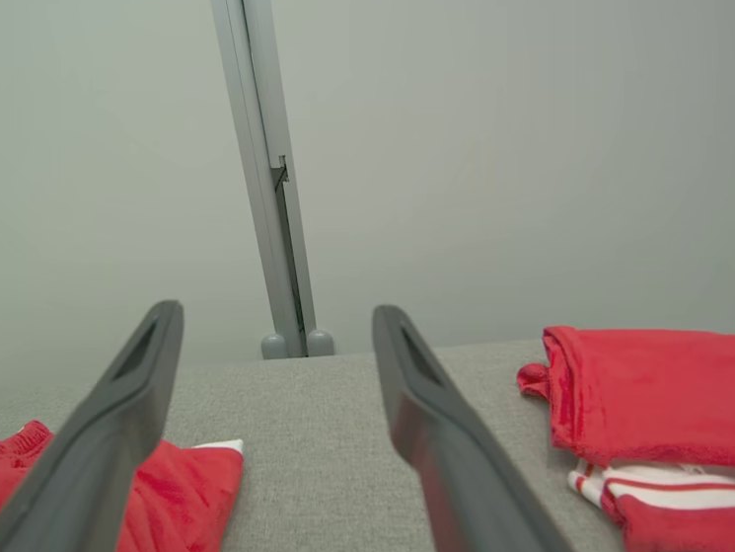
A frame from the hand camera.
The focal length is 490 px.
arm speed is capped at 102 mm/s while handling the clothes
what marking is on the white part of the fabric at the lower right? red stripes
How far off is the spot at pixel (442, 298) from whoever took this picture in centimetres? about 70.1 centimeters
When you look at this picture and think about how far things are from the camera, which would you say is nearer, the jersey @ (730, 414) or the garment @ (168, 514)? the garment
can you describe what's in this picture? two grey gripper fingers reach over a grey surface with red clothing on the left and a folded red stack on the right, in front of pale panels.
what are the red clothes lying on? the red clothes are lying on a grey fabric-looking surface.
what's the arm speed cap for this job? 102 mm/s
